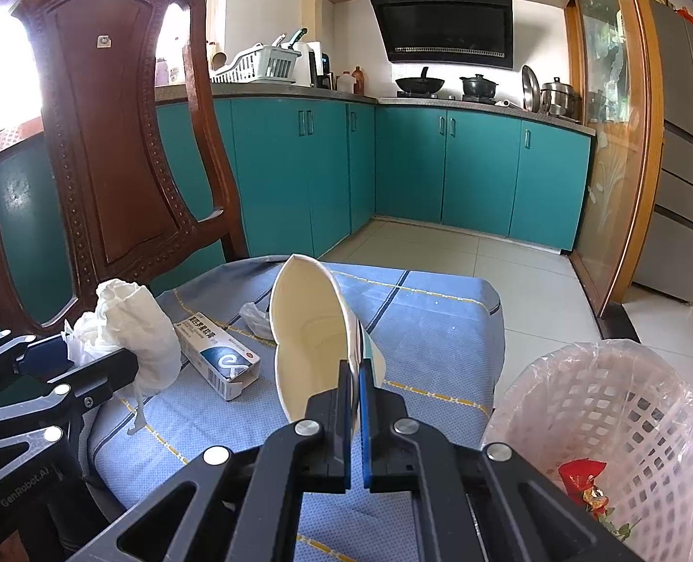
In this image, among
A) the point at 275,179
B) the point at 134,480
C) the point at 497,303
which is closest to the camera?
the point at 134,480

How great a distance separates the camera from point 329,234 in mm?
1409

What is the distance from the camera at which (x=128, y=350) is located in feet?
0.363

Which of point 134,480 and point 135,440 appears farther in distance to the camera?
point 135,440

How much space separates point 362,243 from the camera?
5.263 ft

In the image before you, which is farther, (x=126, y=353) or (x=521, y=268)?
(x=521, y=268)

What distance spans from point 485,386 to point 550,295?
3.891ft

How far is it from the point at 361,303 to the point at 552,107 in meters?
1.880

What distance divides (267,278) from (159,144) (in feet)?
0.857

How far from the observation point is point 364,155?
1.557m

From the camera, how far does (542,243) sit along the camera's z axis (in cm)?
148.2

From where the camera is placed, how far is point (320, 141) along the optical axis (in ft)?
3.781

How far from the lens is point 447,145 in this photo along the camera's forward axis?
4.867 feet

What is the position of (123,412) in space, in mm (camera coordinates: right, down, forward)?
(-228, 130, 216)

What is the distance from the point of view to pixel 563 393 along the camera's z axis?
19.0 centimetres

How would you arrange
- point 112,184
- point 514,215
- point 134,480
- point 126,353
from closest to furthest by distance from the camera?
point 126,353 → point 134,480 → point 112,184 → point 514,215

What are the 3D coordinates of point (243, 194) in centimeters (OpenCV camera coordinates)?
(-31.5, -26.8, 84.9)

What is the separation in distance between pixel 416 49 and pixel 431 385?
2220 mm

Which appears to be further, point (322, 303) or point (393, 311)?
point (393, 311)

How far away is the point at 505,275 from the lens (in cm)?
128.1

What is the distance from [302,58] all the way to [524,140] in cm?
118.9

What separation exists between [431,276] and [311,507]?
0.332 meters

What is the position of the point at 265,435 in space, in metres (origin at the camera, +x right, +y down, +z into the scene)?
(-0.066, 0.122, 0.209)
